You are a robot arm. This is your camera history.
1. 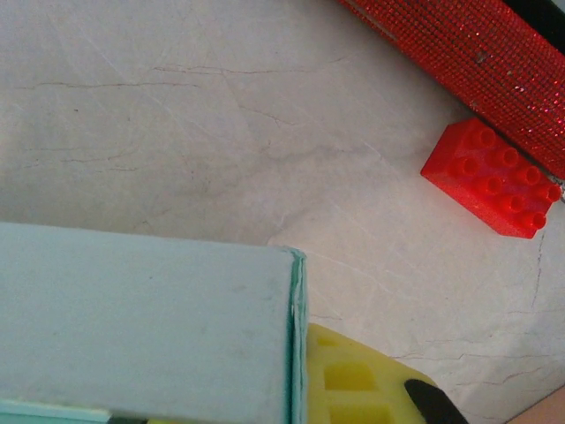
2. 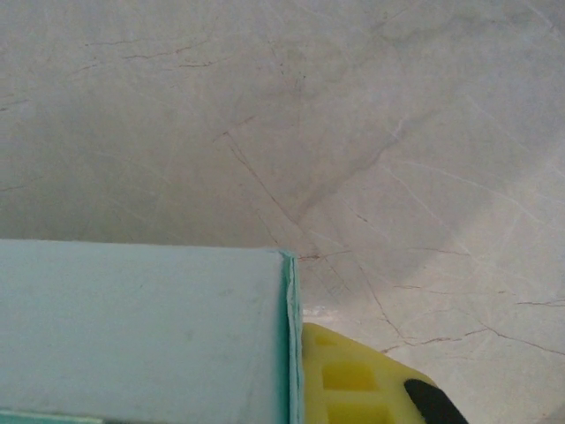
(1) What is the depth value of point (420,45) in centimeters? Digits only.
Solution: 11.9
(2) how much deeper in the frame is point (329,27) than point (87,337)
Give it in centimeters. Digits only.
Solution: 4.2
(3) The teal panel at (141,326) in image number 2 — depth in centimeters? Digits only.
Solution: 7.8
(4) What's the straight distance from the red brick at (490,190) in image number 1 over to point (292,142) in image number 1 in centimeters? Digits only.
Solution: 9.9
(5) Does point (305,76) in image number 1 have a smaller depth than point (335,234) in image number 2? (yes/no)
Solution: no
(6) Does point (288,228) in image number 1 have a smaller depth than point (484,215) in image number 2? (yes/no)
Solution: no
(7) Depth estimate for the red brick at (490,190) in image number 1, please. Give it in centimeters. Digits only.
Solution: 16.8
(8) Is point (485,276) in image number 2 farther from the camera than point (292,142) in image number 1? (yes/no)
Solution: no
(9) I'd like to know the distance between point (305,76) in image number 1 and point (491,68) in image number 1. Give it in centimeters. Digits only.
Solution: 8.0
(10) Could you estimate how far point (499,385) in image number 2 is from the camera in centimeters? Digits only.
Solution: 15.5
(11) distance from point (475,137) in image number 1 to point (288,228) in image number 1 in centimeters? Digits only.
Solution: 9.9
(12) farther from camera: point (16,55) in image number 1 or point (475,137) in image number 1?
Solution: point (475,137) in image number 1
